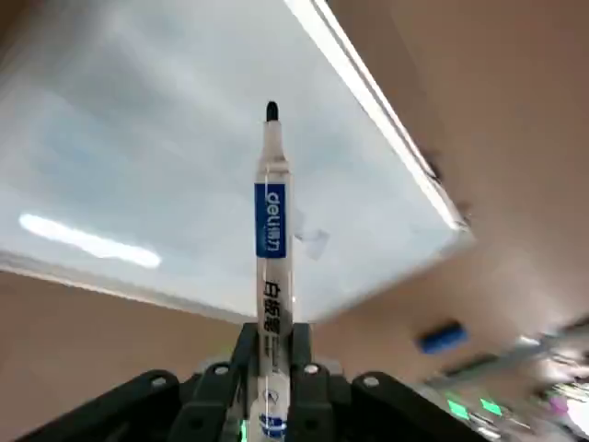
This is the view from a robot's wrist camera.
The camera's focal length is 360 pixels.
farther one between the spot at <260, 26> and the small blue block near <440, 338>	The small blue block near <440, 338>
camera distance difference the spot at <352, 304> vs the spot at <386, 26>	285 mm
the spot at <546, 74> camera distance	262 mm
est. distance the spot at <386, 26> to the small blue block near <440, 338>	675 mm
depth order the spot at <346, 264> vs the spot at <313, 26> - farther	The spot at <346, 264>
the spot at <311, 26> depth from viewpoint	188 mm
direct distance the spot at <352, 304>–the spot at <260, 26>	388 mm
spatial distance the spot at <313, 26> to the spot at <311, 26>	1 mm
